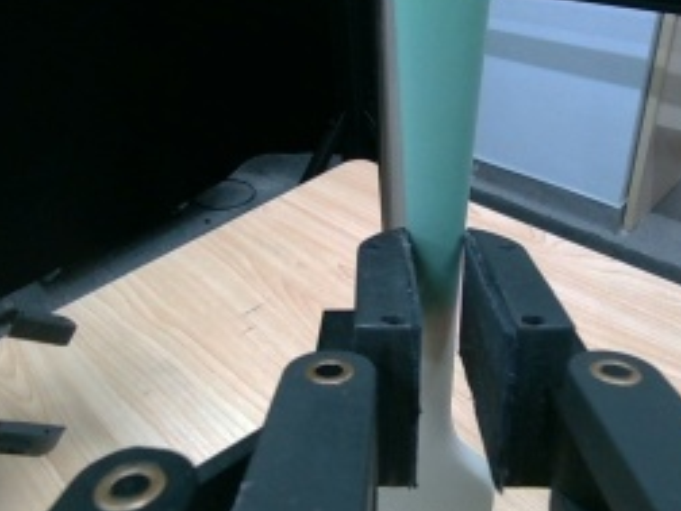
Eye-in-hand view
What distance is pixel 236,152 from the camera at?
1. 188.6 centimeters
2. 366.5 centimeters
1. 188.6 centimeters

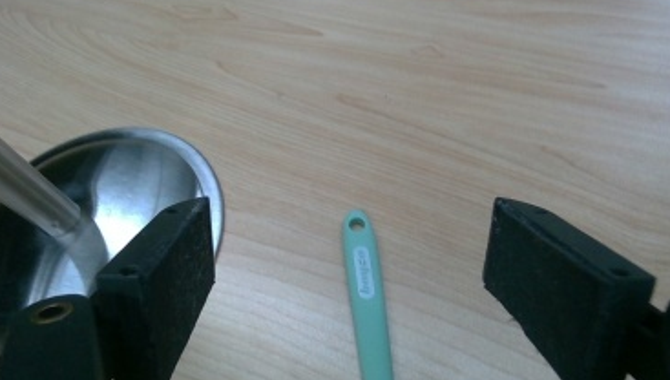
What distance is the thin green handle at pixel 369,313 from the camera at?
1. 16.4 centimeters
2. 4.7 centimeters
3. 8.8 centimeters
1. 16.4 centimeters

